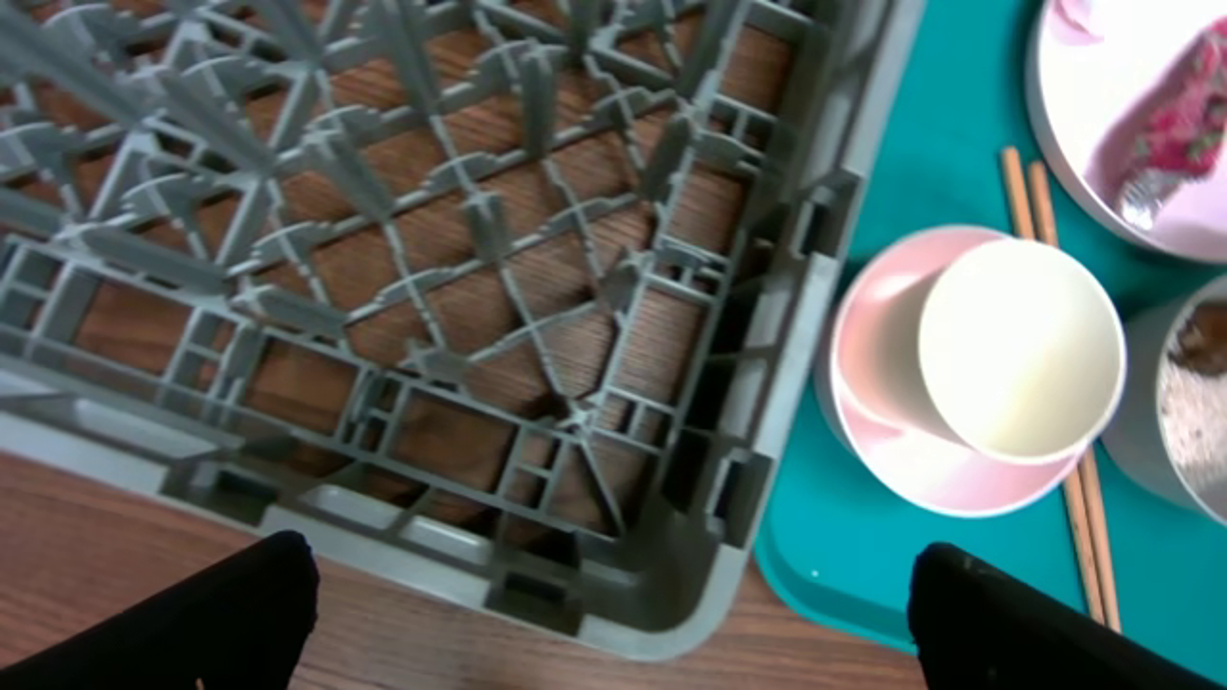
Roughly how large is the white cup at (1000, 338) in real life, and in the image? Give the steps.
True size: about 7.4 cm
Opposite edges: (965, 444), (1033, 243)
Size in pixels = sqrt((1033 - 965)^2 + (444 - 243)^2) = 212 px
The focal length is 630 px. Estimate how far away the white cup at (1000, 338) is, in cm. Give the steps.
Depth = focal length * true size / size in pixels = 630 * 7.4 / 212 = 22.0 cm
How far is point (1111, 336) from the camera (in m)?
0.215
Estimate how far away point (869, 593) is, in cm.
29.2
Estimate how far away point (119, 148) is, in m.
0.266
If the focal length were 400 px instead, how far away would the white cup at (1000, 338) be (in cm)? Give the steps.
Depth = focal length * true size / size in pixels = 400 * 7.4 / 212 = 14.0 cm
